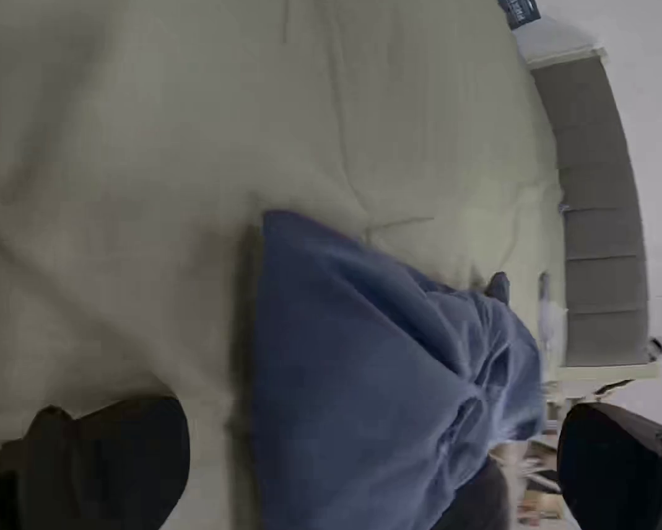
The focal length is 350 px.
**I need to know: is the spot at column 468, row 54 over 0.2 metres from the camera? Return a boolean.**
True

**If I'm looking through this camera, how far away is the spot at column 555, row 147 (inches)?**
It's about 37.6 inches away.

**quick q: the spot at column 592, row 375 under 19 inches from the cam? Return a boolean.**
False

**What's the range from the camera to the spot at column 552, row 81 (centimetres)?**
About 100.0 centimetres from the camera.

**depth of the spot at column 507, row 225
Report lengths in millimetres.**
About 425 millimetres from the camera.

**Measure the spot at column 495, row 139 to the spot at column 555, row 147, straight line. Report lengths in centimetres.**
roughly 79.2 centimetres

